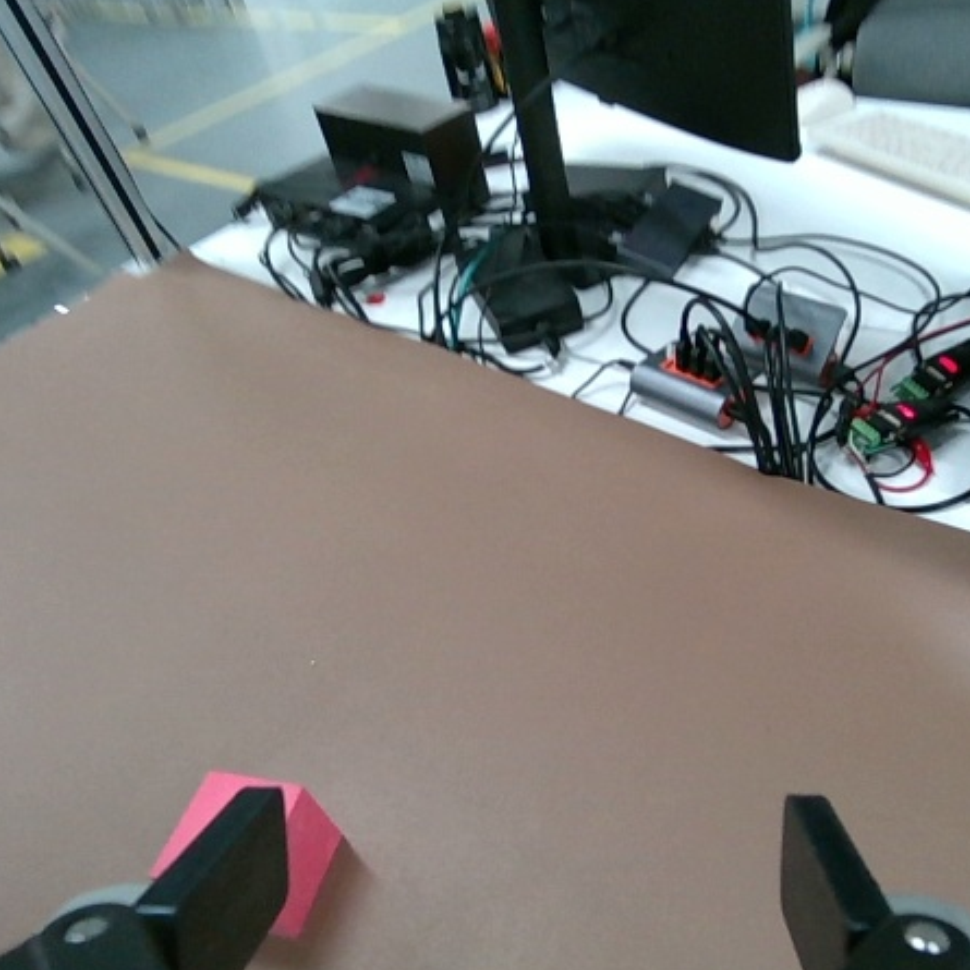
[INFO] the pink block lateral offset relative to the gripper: 13.8 cm to the left.
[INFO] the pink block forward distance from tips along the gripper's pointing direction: 27.4 cm.
